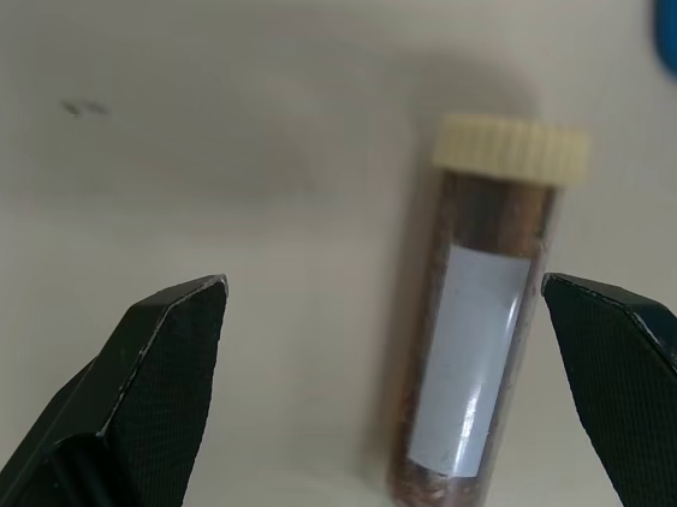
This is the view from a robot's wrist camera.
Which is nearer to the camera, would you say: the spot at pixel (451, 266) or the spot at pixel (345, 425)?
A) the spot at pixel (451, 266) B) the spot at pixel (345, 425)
A
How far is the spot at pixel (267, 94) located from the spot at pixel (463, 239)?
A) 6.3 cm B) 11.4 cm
A
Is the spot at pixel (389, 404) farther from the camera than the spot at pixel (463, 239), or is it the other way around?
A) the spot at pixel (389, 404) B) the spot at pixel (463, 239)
A
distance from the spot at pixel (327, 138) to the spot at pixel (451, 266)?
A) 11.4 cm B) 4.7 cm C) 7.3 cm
B
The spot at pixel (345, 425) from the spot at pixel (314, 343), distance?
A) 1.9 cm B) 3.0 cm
B
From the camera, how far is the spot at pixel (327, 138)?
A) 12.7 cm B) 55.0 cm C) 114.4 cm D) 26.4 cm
A
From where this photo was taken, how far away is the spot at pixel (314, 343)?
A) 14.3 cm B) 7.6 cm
A
